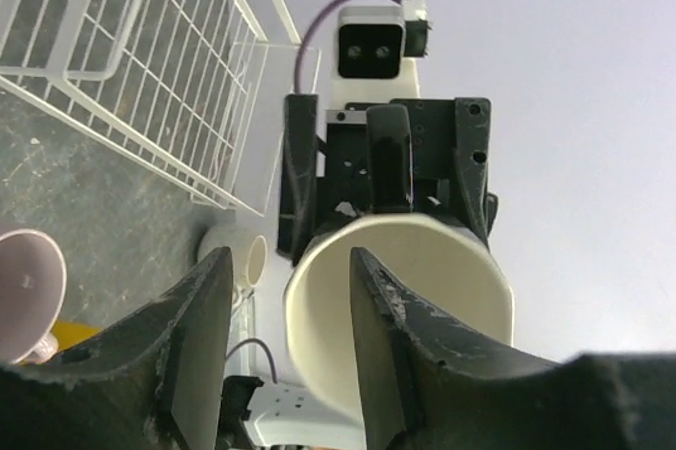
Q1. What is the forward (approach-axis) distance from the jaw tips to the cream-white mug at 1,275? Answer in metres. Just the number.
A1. 0.105

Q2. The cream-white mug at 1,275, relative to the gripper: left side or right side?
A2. left

